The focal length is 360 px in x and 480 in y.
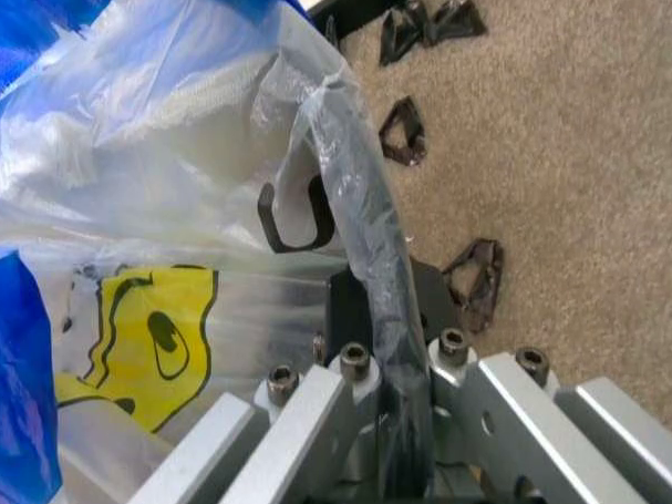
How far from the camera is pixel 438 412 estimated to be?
90mm

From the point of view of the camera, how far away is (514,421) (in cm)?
6.9

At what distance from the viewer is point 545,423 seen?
0.065 m

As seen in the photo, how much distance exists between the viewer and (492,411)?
76 mm

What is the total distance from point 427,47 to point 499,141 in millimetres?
132

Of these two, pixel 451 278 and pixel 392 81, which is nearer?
pixel 451 278

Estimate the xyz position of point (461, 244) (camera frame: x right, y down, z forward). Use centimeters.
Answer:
(12.5, -0.6, 35.9)

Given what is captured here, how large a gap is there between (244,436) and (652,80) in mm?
399

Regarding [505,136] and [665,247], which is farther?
[505,136]

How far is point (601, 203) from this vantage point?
0.305 metres

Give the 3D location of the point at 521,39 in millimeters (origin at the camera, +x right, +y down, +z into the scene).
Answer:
(194, -166, 374)

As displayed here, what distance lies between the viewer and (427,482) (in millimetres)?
88

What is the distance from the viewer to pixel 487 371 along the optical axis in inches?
3.05

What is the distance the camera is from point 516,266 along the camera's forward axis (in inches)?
12.89

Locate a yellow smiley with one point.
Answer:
(140, 331)

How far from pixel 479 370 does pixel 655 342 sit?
0.909 ft

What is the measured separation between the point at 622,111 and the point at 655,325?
5.60 inches

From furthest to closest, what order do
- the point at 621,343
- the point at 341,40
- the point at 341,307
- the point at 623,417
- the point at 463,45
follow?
the point at 341,40 → the point at 463,45 → the point at 621,343 → the point at 341,307 → the point at 623,417
